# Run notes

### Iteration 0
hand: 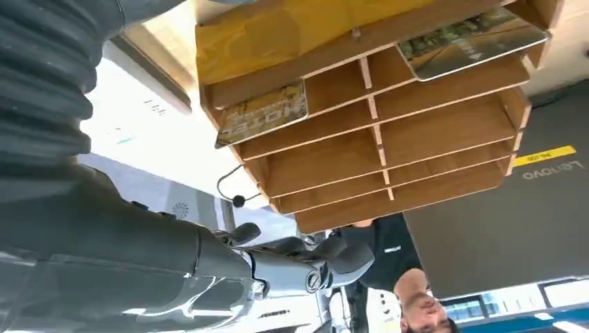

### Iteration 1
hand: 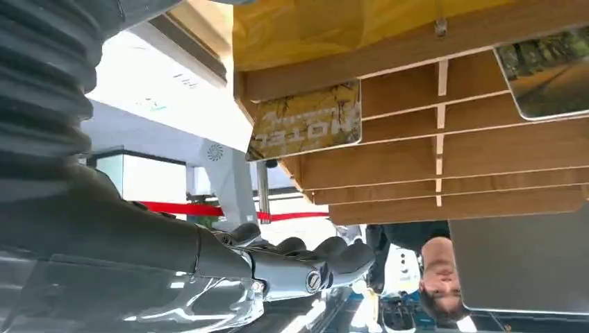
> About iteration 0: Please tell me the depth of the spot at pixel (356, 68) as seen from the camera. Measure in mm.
206 millimetres
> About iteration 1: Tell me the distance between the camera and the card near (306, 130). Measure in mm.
137 millimetres
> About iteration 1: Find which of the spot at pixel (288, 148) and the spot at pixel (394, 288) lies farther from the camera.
the spot at pixel (394, 288)
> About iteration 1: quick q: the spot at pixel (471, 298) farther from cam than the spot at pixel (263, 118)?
yes
